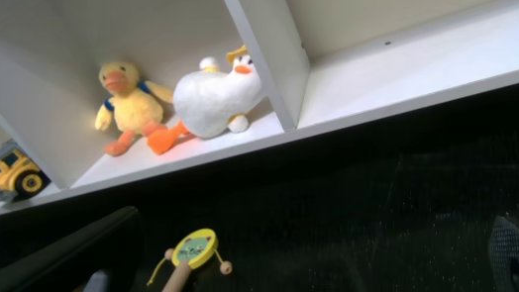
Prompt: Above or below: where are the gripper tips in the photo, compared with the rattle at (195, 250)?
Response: above

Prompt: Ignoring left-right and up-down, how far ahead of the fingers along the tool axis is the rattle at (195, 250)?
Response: roughly 15.7 cm

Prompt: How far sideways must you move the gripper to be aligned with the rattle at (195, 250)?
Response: 11.1 cm to the left

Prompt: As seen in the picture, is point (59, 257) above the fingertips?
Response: no

